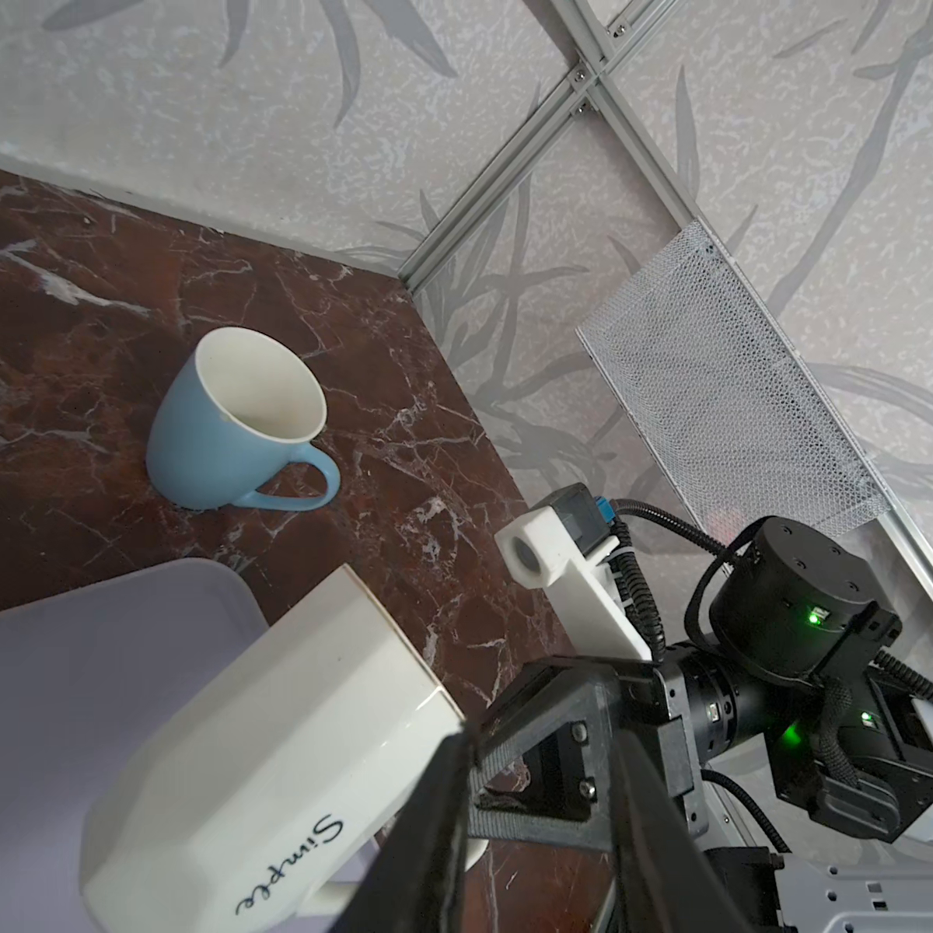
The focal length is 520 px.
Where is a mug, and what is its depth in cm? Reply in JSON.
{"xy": [281, 744], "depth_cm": 15.9}
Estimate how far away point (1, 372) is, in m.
0.318
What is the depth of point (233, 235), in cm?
54.2
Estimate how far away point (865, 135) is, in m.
0.588
